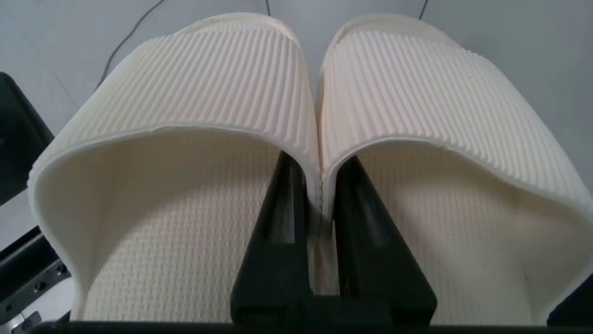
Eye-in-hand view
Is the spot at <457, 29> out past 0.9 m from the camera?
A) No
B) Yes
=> A) No
